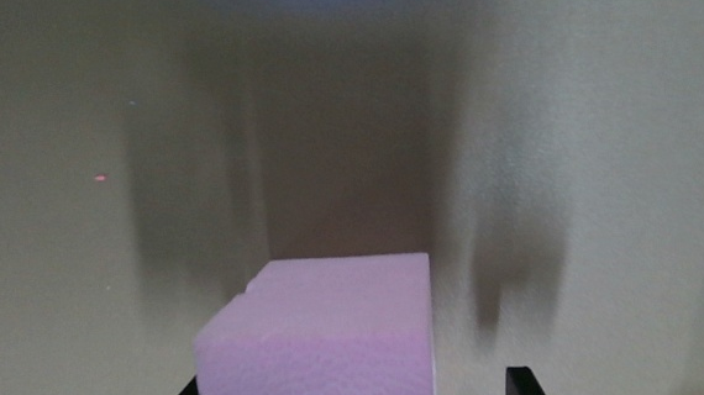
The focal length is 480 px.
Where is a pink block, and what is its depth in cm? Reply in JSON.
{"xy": [316, 368], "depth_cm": 10.9}
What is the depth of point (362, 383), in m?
0.11
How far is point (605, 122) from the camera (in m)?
0.15
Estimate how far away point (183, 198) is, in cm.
16.3
